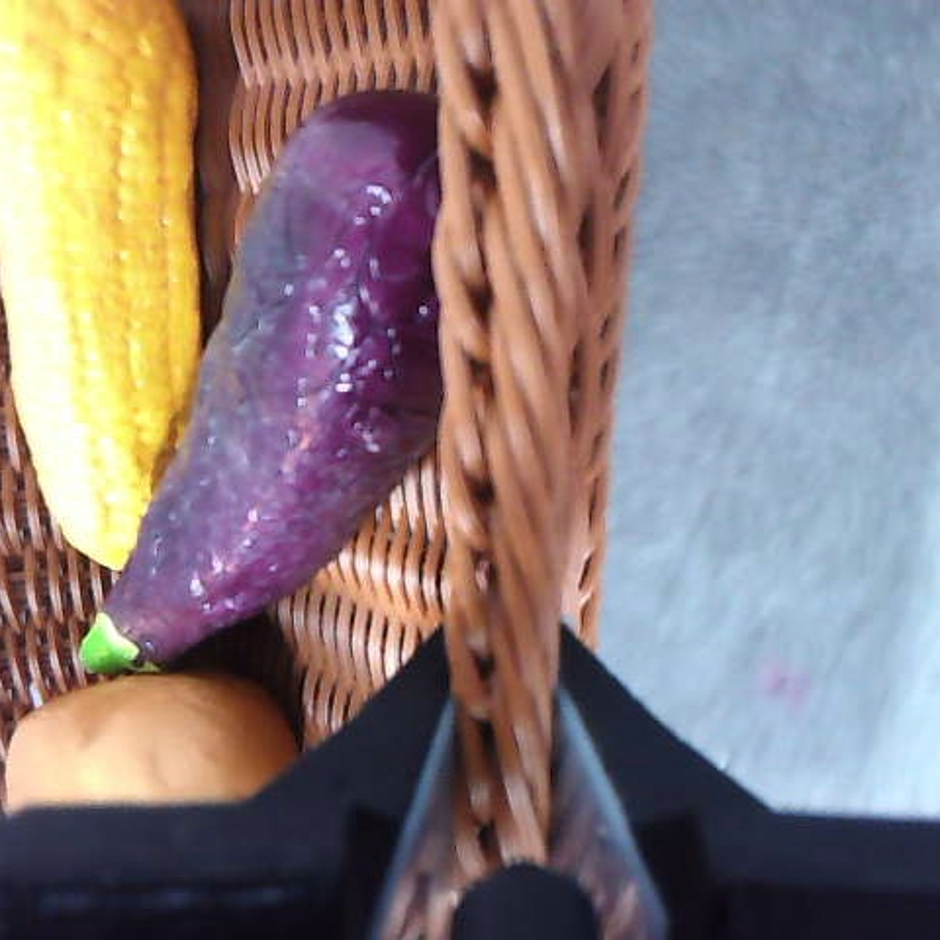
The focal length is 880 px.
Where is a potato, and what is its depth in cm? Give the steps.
Position in the image: (147, 741)
Endpoints: (7, 746), (291, 733)
Apparent span = sqrt((291 - 7)^2 + (746 - 733)^2) = 284 px
Real span: about 6.4 cm
Depth = focal length * real span / apparent span = 880 * 6.4 / 284 = 19.8 cm
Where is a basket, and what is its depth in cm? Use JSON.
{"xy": [508, 392], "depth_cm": 9.7}
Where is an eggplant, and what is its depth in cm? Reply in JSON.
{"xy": [292, 392], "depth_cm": 13.5}
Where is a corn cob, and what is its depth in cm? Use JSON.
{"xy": [83, 257], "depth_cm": 18.1}
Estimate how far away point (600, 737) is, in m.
0.09
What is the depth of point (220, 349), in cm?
15.0
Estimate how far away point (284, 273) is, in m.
0.13
